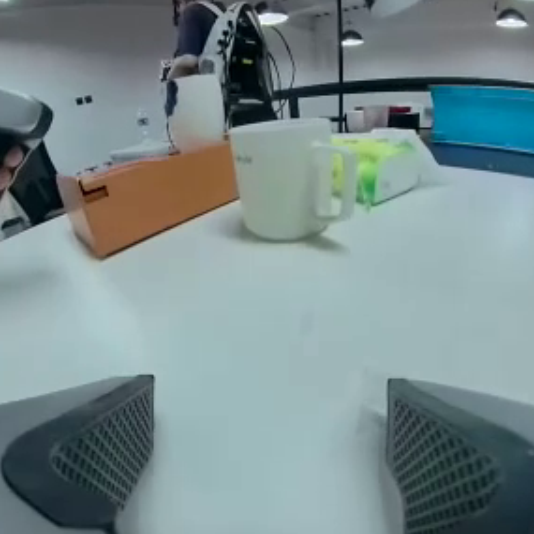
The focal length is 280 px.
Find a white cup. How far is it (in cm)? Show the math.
Pixel: (281, 160)
Edges: (289, 121), (306, 236)
Size in the image = √((306 - 289)² + (236 - 121)²) = 116 px
Real size ≈ 9.7 cm
Depth = focal length × real size / size in the image = 280 × 9.7 / 116 = 23.4 cm
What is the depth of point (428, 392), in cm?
7.0
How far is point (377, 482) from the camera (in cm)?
8.0
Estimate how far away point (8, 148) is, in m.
0.167
